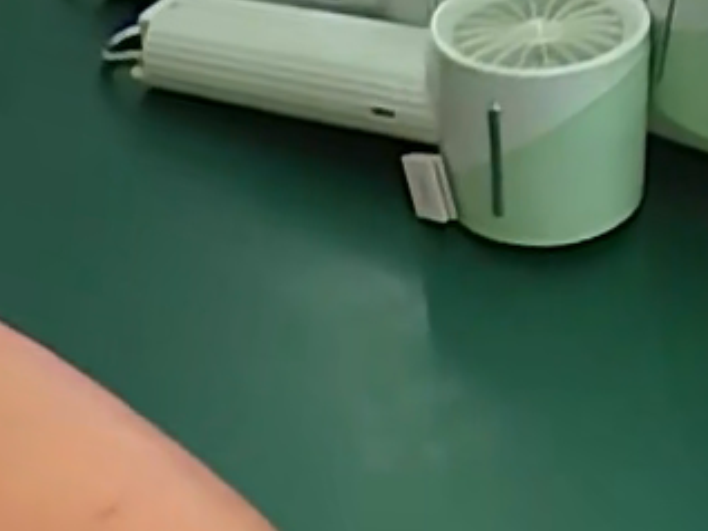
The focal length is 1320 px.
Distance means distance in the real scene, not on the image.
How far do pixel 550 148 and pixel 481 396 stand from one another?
0.242ft

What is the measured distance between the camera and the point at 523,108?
14.26 inches

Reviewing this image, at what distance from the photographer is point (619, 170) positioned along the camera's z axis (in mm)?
378

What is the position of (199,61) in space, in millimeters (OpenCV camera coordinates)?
(-52, -69, 452)

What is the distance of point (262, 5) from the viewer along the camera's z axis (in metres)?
0.453

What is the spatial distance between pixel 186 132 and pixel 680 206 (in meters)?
0.178

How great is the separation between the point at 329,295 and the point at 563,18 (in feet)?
0.364

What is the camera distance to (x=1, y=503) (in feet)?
0.790

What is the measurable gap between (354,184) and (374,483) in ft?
0.385

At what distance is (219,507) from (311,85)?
0.198 metres

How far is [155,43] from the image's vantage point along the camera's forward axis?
0.461 metres

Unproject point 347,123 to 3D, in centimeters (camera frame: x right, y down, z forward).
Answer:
(-0.2, -4.5, 42.6)

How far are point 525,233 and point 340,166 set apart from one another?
7.2 cm

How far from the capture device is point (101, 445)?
0.841 ft

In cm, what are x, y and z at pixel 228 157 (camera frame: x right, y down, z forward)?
(-4.4, -3.8, 46.5)

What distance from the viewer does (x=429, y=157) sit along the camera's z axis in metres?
0.403

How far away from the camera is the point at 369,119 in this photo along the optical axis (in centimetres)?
41.6

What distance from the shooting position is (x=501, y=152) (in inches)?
14.80
